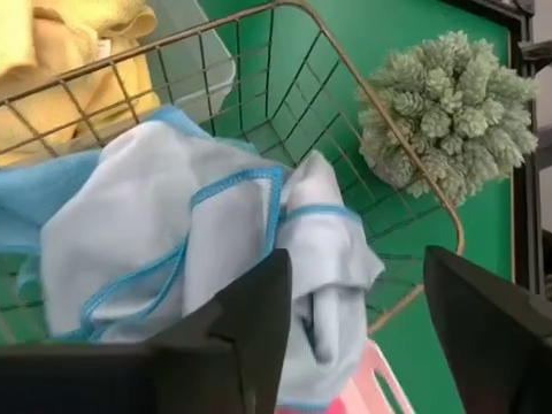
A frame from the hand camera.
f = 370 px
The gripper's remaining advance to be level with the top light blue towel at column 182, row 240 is 9.7 cm.
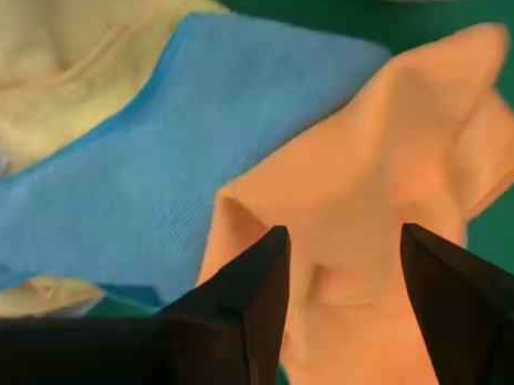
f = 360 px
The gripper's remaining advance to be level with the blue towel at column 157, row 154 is 4.3 cm.
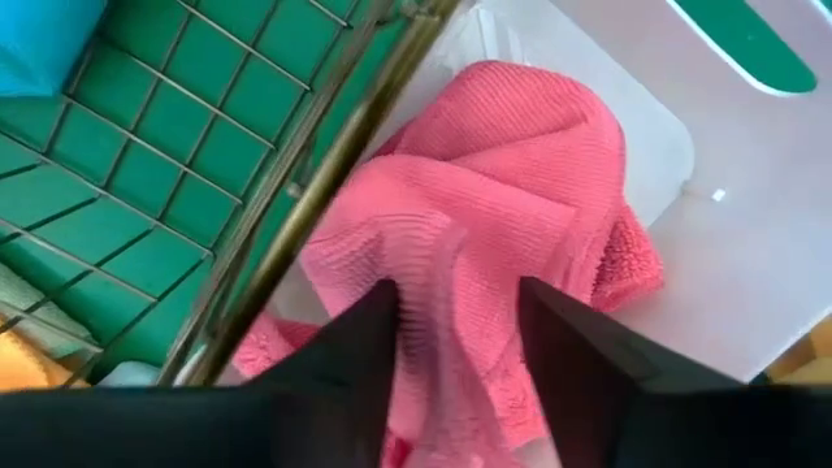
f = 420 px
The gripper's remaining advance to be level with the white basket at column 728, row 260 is 4.0 cm.
